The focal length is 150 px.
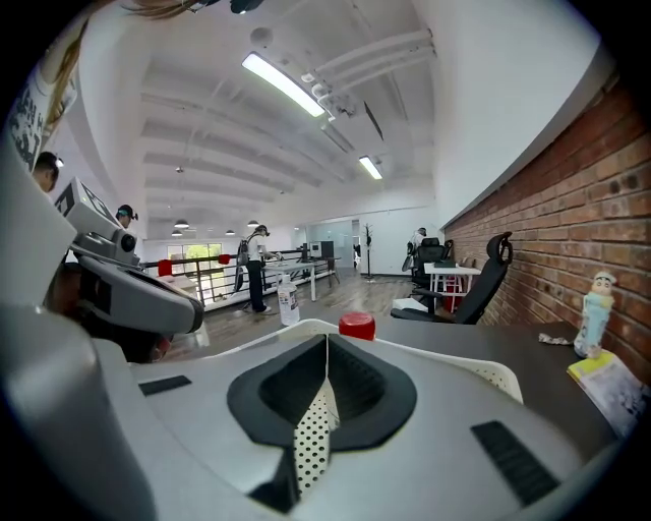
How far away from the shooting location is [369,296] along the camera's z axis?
3133mm

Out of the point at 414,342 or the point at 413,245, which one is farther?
the point at 413,245

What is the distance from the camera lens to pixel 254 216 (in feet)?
18.930

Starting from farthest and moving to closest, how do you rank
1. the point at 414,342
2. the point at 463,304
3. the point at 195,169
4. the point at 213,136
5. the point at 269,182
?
the point at 269,182 → the point at 195,169 → the point at 213,136 → the point at 463,304 → the point at 414,342

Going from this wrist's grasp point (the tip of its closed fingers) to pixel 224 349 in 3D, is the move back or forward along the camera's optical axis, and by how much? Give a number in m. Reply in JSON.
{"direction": "forward", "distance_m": 0.279}

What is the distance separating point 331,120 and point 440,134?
1670 mm

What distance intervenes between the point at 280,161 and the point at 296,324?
4.938 m

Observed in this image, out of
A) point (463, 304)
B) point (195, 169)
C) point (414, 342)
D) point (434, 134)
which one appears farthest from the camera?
point (195, 169)

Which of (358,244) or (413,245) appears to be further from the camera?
(358,244)

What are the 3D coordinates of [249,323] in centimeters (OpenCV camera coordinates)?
(-118.2, 96.8, 209.4)

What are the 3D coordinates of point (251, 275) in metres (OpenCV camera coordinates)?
(-1.312, 0.272, 2.497)

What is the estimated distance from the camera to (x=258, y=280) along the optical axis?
2.558 meters

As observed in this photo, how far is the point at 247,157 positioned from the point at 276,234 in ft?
9.668

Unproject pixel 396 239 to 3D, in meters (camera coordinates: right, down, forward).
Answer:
(2.177, -0.633, 4.581)

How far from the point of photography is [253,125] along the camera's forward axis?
220.1 cm

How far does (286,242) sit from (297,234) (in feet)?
1.737

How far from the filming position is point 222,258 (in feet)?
8.658

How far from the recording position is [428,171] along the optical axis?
358.3 centimetres

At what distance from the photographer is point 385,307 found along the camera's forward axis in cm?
246.4

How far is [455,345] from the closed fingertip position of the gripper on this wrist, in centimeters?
47.6

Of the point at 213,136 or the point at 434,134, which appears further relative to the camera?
the point at 213,136

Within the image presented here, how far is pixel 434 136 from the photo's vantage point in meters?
2.066

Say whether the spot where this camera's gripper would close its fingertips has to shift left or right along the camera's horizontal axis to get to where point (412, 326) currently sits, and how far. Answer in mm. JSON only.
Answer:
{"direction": "right", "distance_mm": 318}

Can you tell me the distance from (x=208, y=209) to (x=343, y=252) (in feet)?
18.043

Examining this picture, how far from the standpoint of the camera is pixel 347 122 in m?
1.723

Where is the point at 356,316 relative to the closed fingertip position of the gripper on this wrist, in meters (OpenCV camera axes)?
(0.034, -0.001, 0.027)

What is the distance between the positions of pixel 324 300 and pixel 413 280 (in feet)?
5.729
